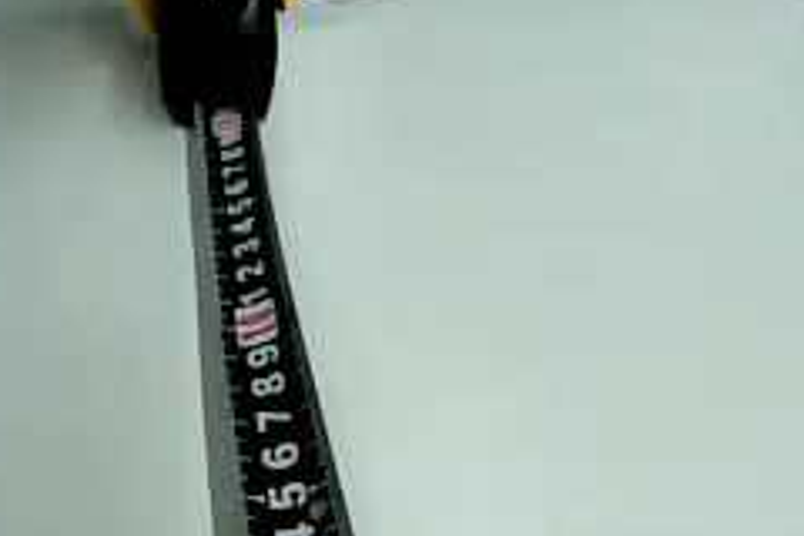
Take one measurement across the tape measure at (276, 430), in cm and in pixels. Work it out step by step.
True size ≈ 2.8 cm
Edge pixels: (212, 446), (323, 419)
Size in the image = √((323 − 212)² + (446 − 419)²) = 114 px
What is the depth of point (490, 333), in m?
0.20
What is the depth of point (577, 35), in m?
0.35
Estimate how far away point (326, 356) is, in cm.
18.7
